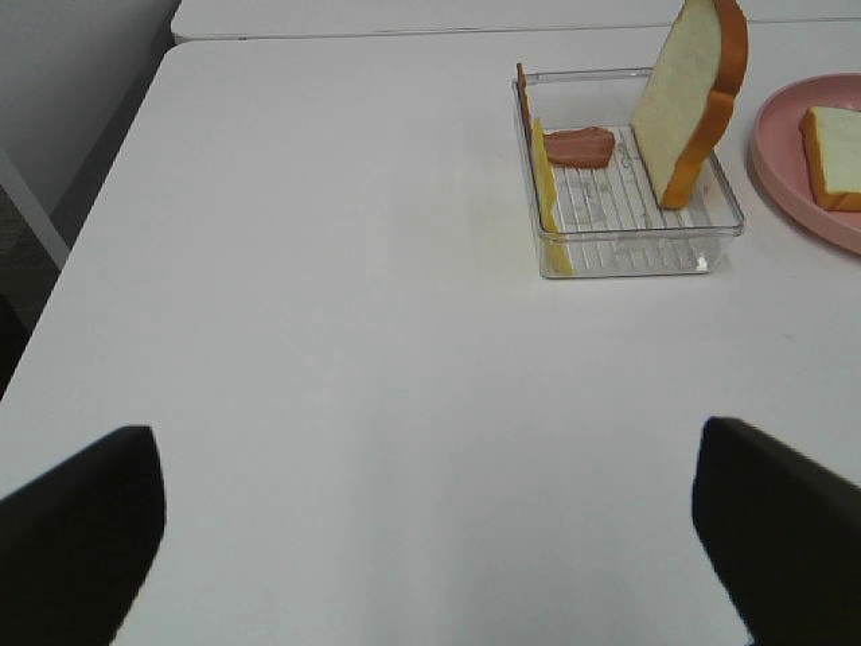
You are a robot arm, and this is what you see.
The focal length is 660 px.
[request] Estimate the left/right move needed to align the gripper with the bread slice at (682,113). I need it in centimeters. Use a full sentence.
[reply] With respect to the gripper tips, the lateral displacement of the bread slice at (682,113) is 18.7 centimeters right.
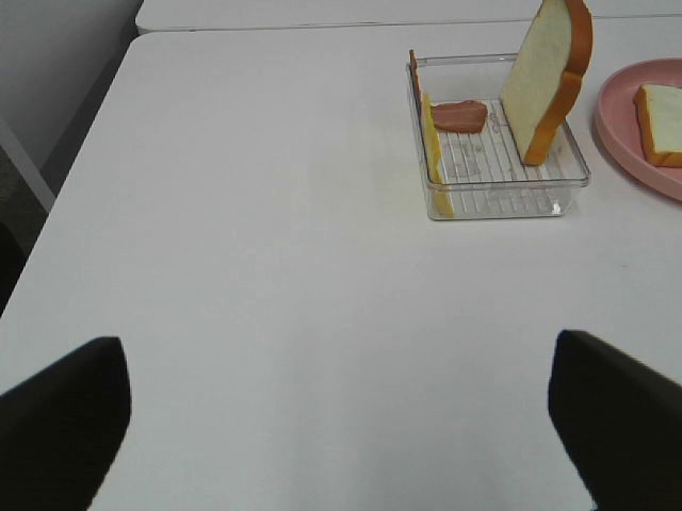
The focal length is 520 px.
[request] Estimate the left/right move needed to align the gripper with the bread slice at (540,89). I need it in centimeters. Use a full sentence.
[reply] With respect to the gripper tips, the lateral displacement of the bread slice at (540,89) is 18.7 centimeters right.
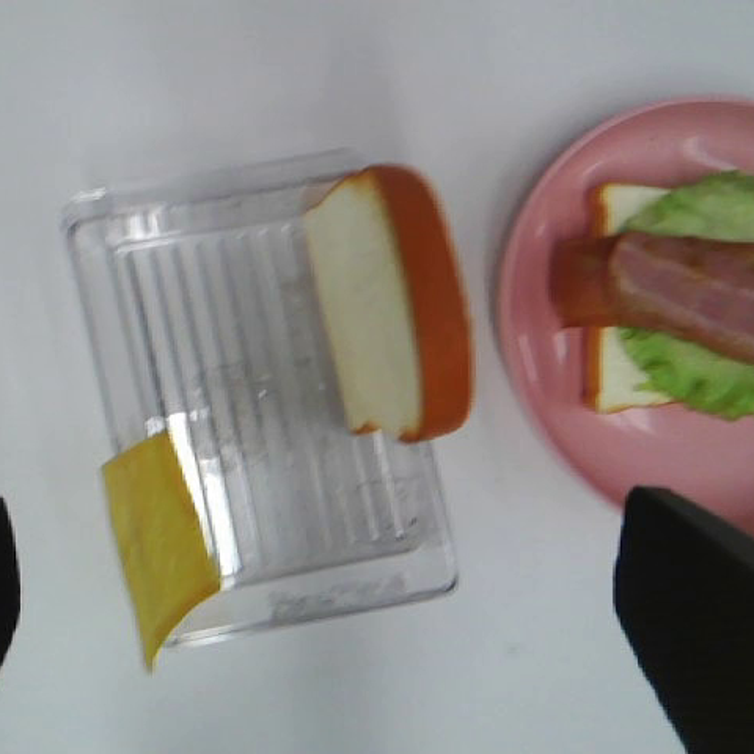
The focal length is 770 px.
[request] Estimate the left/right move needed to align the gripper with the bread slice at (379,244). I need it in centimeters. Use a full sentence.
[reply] With respect to the gripper tips, the lateral displacement of the bread slice at (379,244) is 2.3 centimeters right.
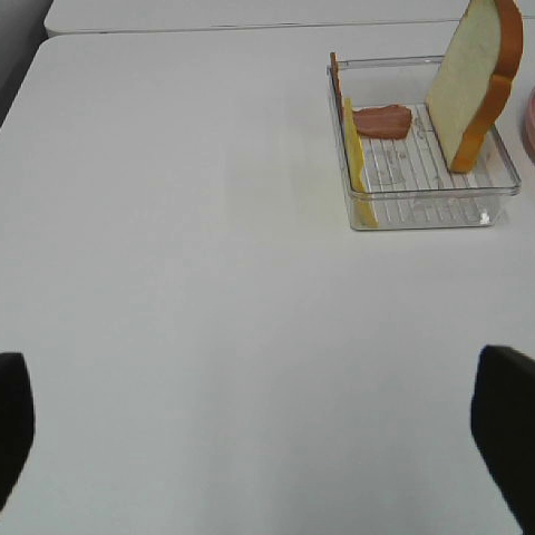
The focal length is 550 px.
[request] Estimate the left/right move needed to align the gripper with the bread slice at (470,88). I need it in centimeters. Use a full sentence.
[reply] With respect to the gripper tips, the lateral displacement of the bread slice at (470,88) is 19.2 centimeters right.
